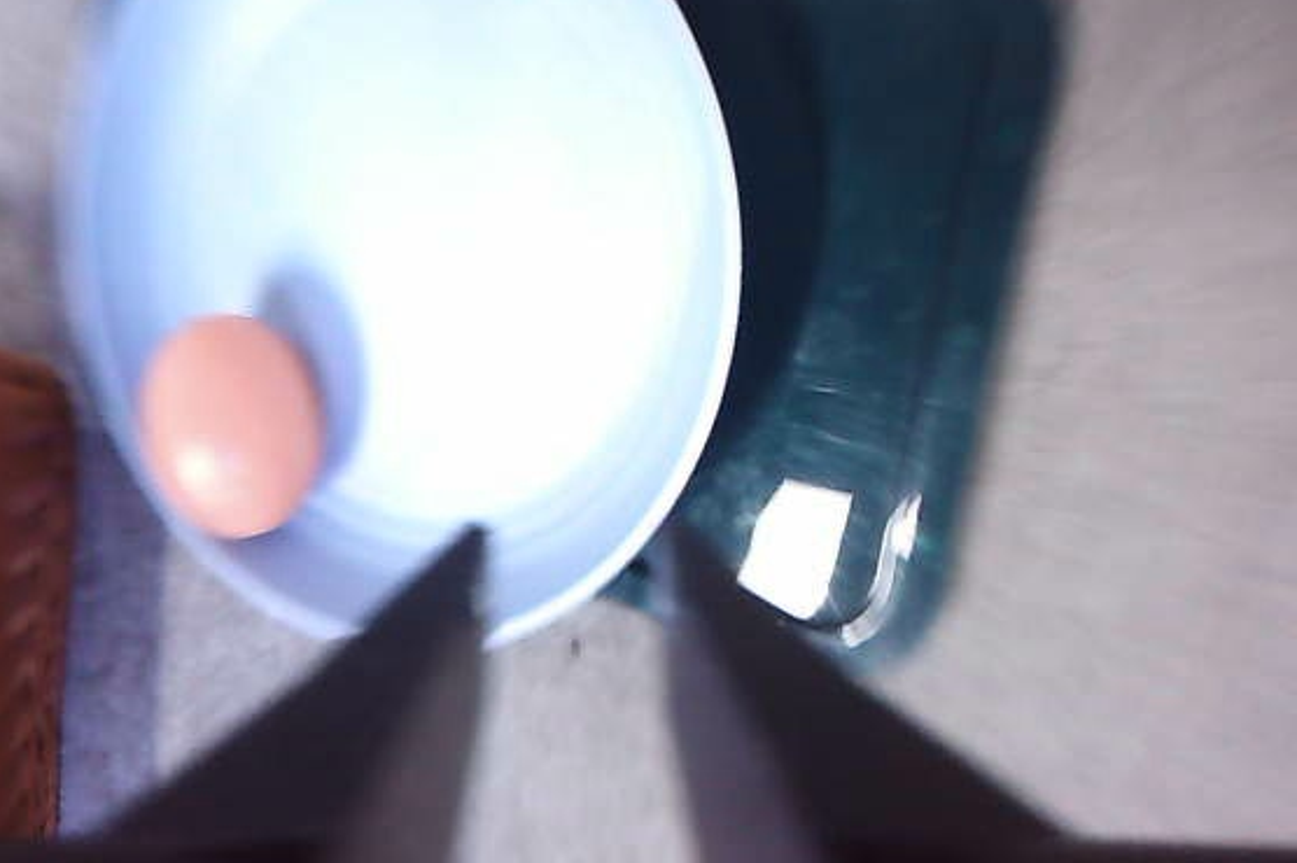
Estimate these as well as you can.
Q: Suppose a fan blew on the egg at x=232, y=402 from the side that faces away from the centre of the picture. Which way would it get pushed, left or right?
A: right
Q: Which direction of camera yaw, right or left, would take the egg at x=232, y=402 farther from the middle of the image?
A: right
